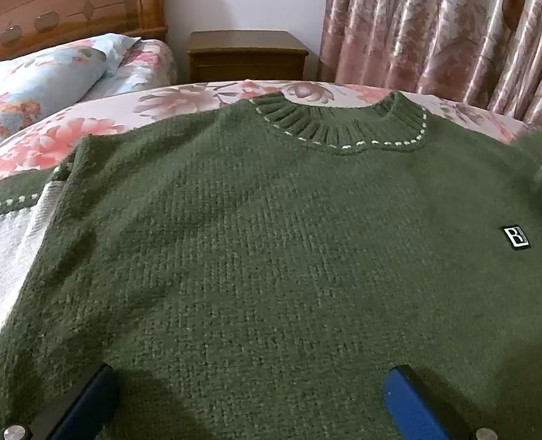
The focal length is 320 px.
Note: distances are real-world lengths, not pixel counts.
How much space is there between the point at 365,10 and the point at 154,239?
115.2 centimetres

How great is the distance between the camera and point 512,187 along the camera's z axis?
20.9cm

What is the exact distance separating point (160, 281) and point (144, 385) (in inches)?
1.75

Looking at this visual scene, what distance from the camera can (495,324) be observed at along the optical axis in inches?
4.89

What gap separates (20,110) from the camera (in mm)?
496

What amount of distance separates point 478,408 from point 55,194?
23.0 cm

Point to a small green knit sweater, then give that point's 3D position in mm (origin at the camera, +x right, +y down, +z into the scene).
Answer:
[268, 271], at (-1, 22, 135)

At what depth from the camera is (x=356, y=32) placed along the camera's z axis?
1.00 m

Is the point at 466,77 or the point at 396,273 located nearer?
the point at 396,273

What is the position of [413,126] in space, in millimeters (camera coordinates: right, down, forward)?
(114, -79, 236)

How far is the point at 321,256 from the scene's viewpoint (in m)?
0.14

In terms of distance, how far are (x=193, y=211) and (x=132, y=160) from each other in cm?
6.1

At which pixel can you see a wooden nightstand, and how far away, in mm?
(247,58), 1187 mm

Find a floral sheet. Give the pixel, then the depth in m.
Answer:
[58,139], 0.224 m

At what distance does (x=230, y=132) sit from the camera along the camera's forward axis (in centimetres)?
20.7

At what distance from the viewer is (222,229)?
150mm

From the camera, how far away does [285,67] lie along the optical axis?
1237 millimetres

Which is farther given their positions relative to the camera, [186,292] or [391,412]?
[186,292]

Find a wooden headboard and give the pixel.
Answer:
(42, 2)

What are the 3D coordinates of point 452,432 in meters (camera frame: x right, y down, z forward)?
(0.049, 0.053, 0.061)

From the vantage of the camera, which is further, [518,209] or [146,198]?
[518,209]
